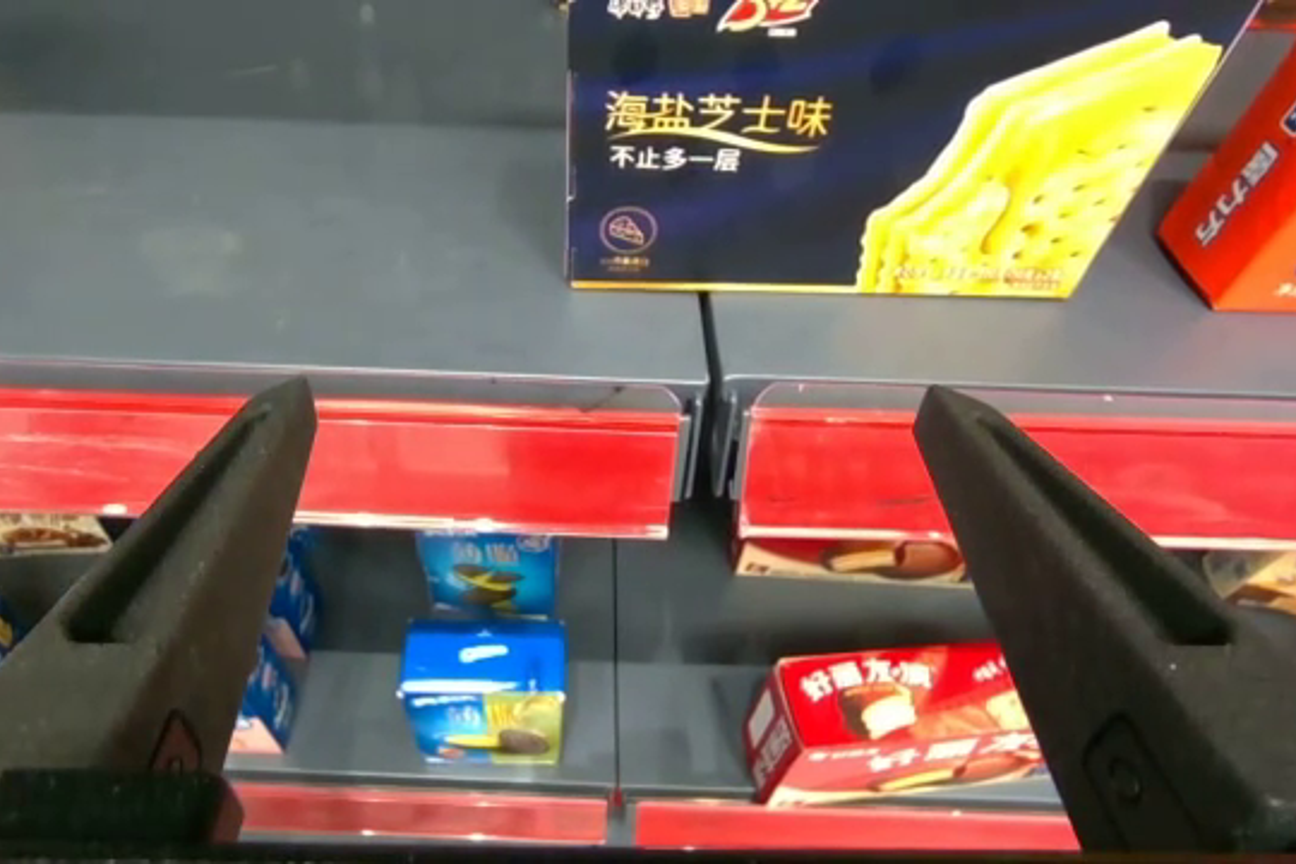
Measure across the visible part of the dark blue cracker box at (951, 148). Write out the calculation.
Actual size ≈ 15.9 cm
Edge pixels: (567, 148), (1162, 148)
Apparent size = 1162 − 567 = 595 px
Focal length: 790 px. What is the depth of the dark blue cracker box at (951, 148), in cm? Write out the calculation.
Distance from the camera = focal length × actual size / apparent size = 790 × 15.9 / 595 = 21.1 cm
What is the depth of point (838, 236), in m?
0.23
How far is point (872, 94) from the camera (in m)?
0.20
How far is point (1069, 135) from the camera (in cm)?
20.7
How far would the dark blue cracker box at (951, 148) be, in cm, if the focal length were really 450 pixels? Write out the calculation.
Distance from the camera = focal length × actual size / apparent size = 450 × 15.9 / 595 = 12.0 cm
